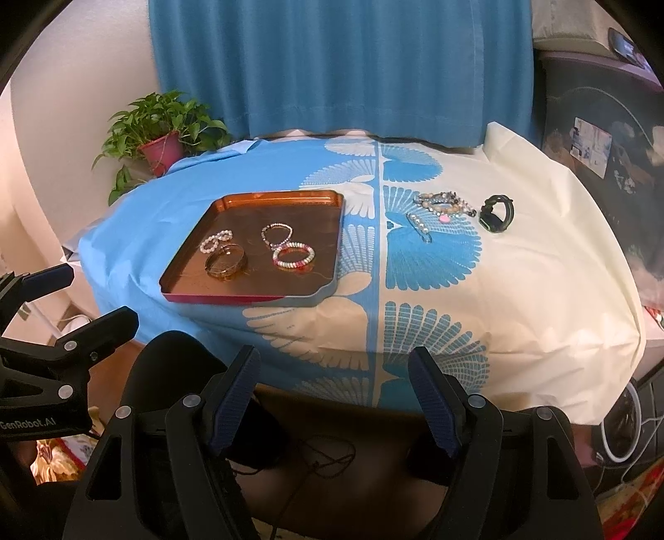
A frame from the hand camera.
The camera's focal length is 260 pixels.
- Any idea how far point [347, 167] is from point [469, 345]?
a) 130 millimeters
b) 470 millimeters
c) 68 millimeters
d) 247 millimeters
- b
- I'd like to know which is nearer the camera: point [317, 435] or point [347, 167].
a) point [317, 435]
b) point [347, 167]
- b
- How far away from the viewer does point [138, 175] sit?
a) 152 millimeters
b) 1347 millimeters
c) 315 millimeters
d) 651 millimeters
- d
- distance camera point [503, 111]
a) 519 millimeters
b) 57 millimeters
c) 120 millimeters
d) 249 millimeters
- a
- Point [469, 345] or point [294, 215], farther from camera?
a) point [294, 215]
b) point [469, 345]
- a
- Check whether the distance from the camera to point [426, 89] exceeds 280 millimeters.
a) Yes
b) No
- a
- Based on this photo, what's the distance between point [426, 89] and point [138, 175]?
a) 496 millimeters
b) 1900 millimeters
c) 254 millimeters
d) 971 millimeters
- d
